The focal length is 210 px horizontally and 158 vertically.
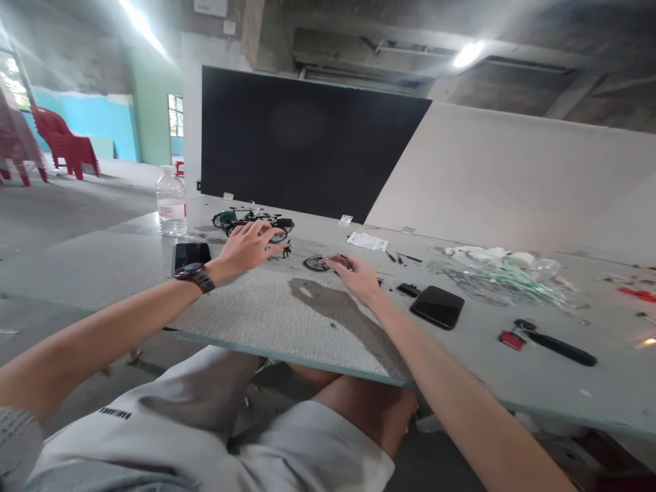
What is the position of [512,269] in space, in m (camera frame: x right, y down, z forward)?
(0.609, 0.104, 0.892)

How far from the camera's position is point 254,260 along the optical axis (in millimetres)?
359

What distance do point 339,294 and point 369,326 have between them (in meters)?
0.093

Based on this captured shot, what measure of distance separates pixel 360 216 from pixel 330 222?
156mm

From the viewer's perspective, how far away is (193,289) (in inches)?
11.24

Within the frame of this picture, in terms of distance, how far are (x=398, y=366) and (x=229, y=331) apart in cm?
25.1

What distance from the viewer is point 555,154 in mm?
1096

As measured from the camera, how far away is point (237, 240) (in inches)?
14.11

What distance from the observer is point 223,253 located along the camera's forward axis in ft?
1.130

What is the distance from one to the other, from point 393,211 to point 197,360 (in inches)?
38.39

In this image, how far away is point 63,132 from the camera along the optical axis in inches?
76.84

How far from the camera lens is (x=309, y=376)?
466mm

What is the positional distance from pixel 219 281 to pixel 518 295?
792mm

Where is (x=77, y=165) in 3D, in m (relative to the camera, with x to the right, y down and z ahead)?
(-3.704, -1.617, 2.376)

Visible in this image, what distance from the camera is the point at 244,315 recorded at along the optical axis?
0.328 metres

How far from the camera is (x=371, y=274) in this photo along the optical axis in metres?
0.407

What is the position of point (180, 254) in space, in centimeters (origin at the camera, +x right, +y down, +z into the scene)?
(-43.5, 3.3, 54.9)

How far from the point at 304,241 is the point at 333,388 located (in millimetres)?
462
